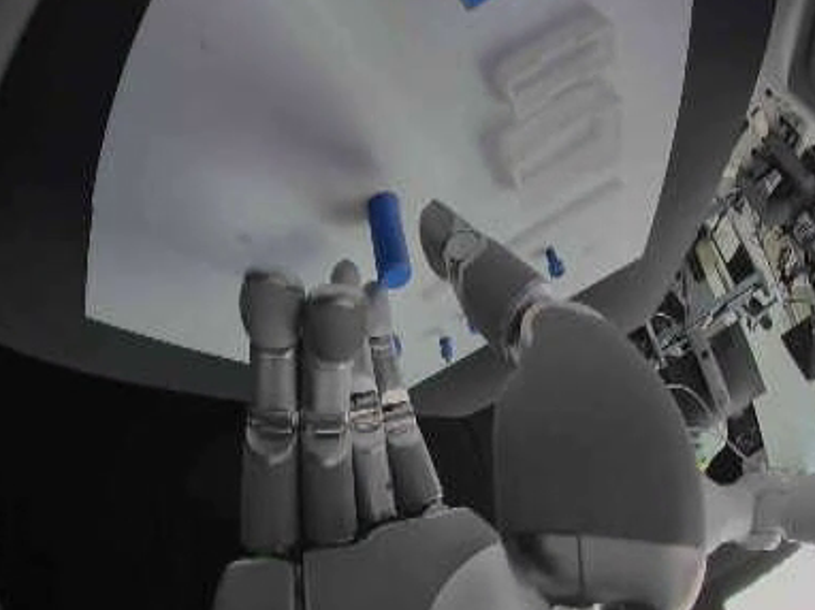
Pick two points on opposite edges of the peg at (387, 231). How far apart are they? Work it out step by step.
Real span ≈ 4.7 cm
Edges: (381, 192), (396, 289)
Apparent span = √((396 − 381)² + (289 − 192)²) = 98 px
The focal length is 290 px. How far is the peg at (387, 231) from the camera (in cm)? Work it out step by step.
Distance = focal length × real span ÷ apparent span = 290 × 4.7 ÷ 98 = 13.9 cm
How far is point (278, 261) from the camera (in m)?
0.157
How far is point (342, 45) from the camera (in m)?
0.082
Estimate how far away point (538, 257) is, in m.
0.232
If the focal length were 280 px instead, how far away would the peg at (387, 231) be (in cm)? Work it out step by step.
Distance = focal length × real span ÷ apparent span = 280 × 4.7 ÷ 98 = 13.4 cm
